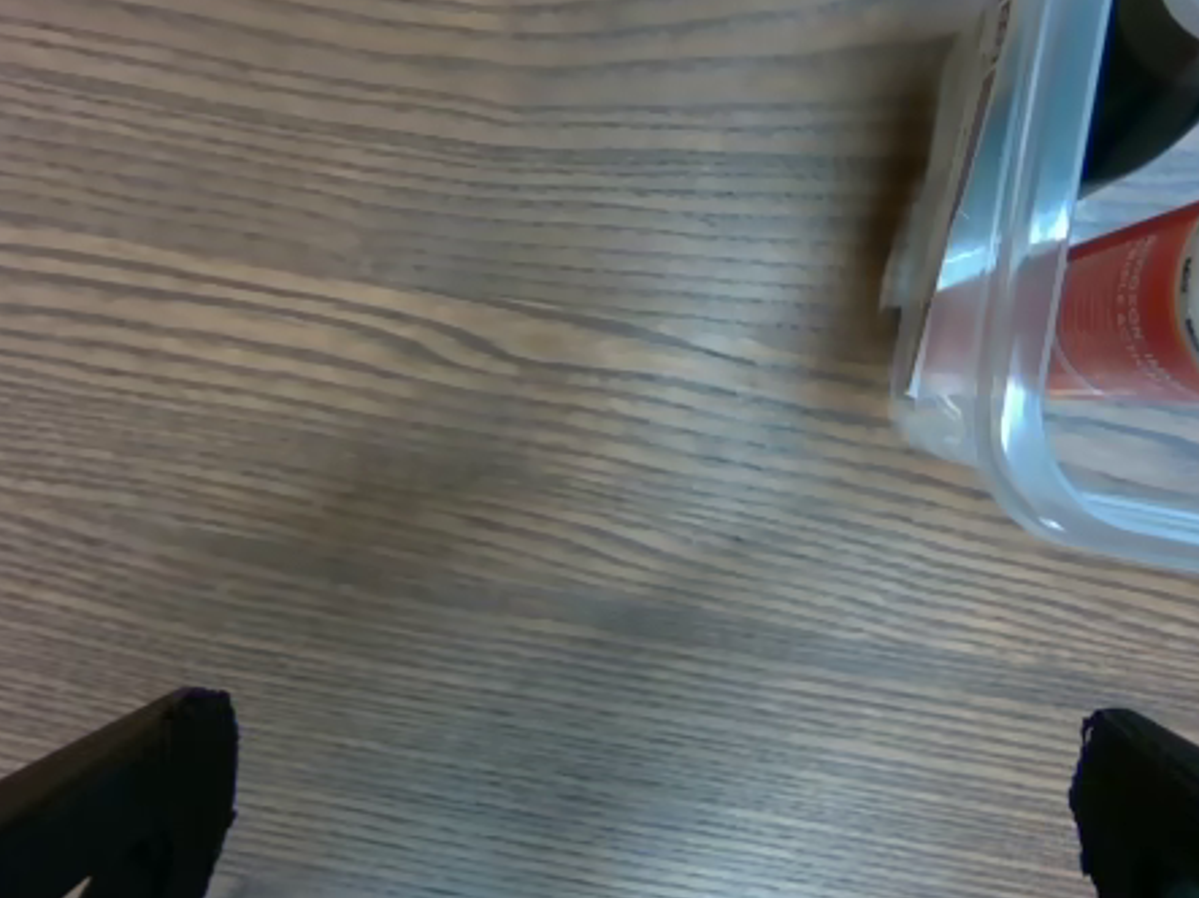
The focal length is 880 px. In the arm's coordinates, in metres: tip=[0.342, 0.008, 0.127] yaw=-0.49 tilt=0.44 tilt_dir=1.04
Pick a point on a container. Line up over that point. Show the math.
Container: pixel (1194, 490)
Where the gripper would land: (641, 551)
Gap right in the picture: about 0.147 m
Gap up in the picture: about 0.017 m
Picture right, in the arm's axes = (cos(yaw), sin(yaw)) = (cos(-0.49), sin(-0.49)) = (0.882, -0.471)
Picture up, in the arm's axes = (-sin(yaw), cos(yaw)) = (0.471, 0.882)
Move = gap right * picture right + gap up * picture up = 0.147 * (0.882, -0.471) + 0.017 * (0.471, 0.882) = (0.138, -0.054) m
New position = tip + move = (0.342, 0.008) + (0.138, -0.054) = (0.480, -0.046) m
Distance to move = sqrt(0.138^2 + (-0.054)^2) = 0.148 m
Lined up before the move (within 0.02 m)? 0.148 >= 0.02, so no
